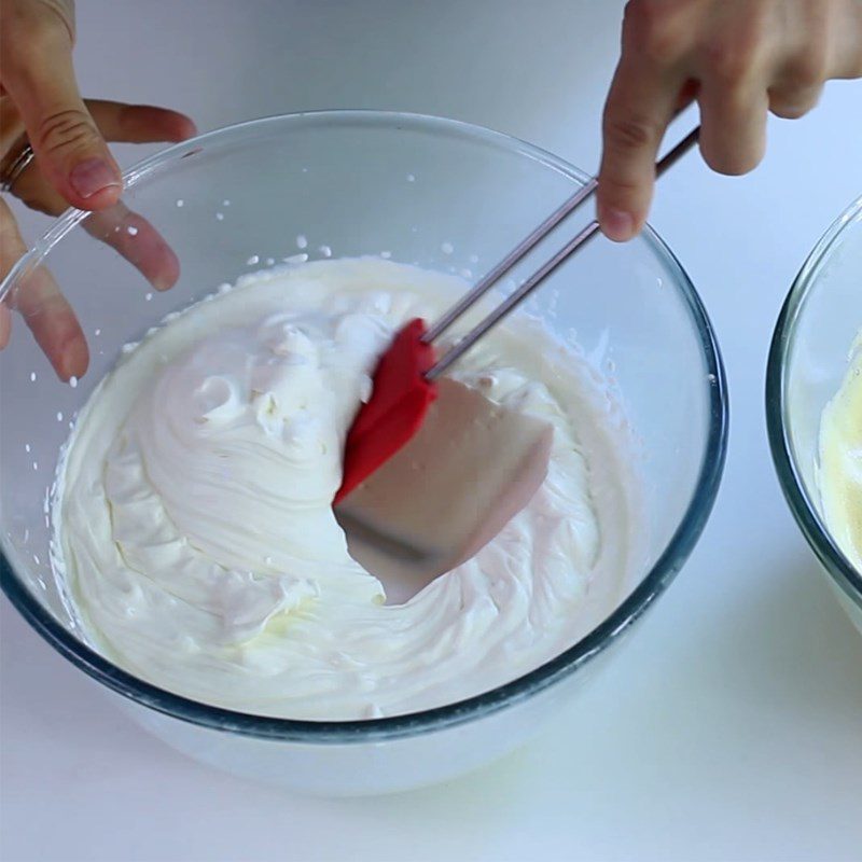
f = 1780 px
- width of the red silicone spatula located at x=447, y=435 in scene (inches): 2.6
